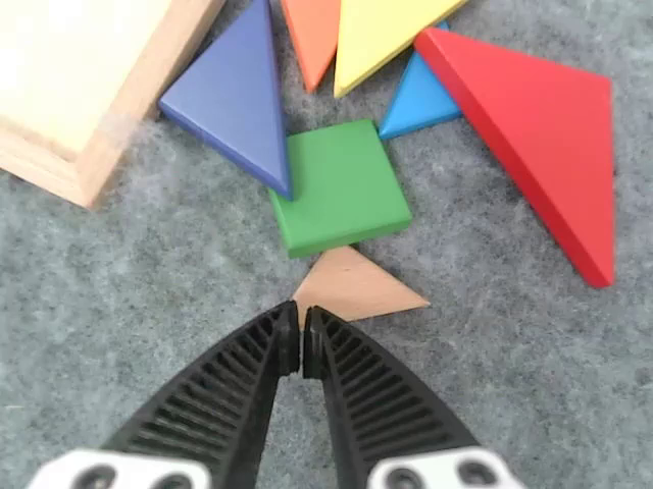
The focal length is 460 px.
The point at (614, 231) lies at roughly 14.8 cm from the camera.
The depth at the point at (496, 167) is 14.7 cm.
Measured in 3D, the distance from the point at (561, 143) to the point at (259, 21) is 9.3 cm.
The depth of the point at (503, 78) is 13.0 cm.
The estimated depth of the point at (259, 21) from the camera is 13.3 cm.
The estimated depth of the point at (561, 143) from the camera is 13.2 cm.
